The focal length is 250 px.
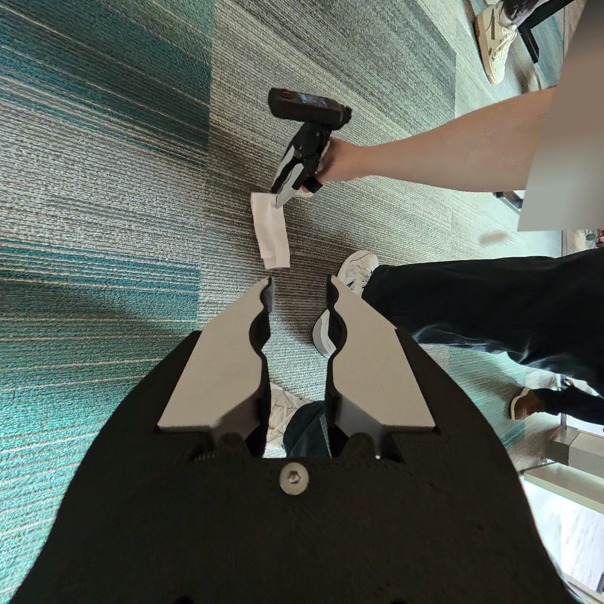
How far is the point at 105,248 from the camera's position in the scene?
1.231 feet

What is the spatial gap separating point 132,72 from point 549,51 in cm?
283.2

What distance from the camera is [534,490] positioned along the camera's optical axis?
1547 mm

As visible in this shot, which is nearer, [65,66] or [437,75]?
[65,66]

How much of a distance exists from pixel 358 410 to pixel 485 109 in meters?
0.402

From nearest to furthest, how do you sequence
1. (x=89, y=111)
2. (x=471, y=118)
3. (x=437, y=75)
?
1. (x=471, y=118)
2. (x=89, y=111)
3. (x=437, y=75)

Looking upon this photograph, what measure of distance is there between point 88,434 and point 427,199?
106.1 cm

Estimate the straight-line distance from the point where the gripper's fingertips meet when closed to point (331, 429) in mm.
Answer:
371

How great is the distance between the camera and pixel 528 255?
1.518 metres

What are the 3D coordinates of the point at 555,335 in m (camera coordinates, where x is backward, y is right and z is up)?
(-0.346, 0.346, -0.046)

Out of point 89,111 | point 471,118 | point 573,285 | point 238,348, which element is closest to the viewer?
point 238,348

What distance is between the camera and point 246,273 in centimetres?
50.5

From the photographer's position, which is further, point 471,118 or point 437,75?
point 437,75

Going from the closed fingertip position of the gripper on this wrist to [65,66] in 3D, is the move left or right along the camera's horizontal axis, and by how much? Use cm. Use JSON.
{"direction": "left", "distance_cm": 32.6}

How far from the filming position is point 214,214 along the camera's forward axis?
18.47 inches

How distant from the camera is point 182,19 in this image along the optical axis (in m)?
0.435

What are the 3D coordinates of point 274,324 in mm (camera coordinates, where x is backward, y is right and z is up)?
(-541, -59, -48)

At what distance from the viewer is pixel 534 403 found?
1.330 meters

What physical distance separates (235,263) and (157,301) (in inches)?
5.98

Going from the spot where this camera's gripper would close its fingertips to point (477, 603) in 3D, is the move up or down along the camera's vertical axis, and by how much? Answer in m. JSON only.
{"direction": "down", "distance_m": 0.058}

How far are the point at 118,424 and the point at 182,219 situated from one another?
0.441 meters

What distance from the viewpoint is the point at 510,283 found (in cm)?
38.3

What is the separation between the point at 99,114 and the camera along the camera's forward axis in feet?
1.218

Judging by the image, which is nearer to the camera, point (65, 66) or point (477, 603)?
point (477, 603)

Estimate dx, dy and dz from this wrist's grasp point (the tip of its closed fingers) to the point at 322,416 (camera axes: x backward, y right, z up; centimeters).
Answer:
(-31.0, 3.9, -22.4)

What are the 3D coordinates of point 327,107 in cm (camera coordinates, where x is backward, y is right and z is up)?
(-37.8, 3.8, 29.0)

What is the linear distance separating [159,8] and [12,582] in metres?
0.850
